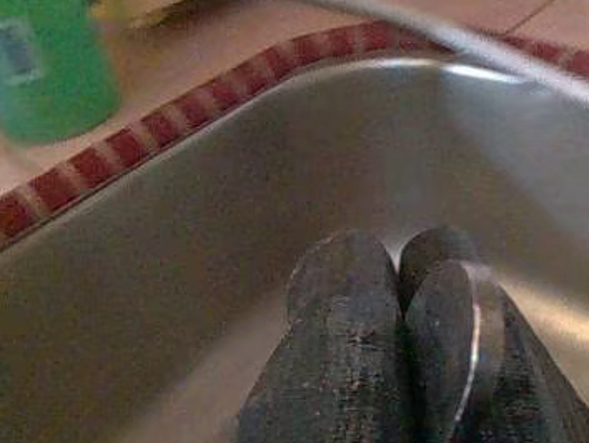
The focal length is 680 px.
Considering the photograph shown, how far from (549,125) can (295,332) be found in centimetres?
26.9

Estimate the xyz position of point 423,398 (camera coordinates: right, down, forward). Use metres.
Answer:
(0.013, 0.018, 0.067)

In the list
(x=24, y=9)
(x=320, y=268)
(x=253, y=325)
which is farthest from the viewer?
(x=253, y=325)

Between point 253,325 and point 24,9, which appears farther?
point 253,325

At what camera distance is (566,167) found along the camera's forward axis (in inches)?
12.30

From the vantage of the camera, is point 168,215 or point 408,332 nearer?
point 408,332

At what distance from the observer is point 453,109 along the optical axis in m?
0.342

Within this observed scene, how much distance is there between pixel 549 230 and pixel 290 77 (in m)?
0.156

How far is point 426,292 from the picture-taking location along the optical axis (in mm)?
77

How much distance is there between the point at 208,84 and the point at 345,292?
0.909 ft

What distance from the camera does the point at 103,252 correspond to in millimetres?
305

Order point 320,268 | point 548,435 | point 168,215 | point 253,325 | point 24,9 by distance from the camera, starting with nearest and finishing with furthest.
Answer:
point 548,435
point 320,268
point 24,9
point 168,215
point 253,325

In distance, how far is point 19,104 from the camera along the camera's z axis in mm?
302

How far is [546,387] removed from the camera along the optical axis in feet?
0.211

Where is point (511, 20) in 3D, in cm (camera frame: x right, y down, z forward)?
(11.4, -10.5, 34.4)

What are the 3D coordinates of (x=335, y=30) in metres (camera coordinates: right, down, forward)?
(0.022, -0.103, 0.364)

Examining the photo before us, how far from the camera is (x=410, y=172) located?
37.3cm

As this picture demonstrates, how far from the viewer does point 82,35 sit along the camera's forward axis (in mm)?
301

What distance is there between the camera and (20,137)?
314mm

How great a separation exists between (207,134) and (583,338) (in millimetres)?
223

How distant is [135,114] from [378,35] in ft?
0.440

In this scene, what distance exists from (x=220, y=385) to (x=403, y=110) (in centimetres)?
17.8

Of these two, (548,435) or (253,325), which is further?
(253,325)
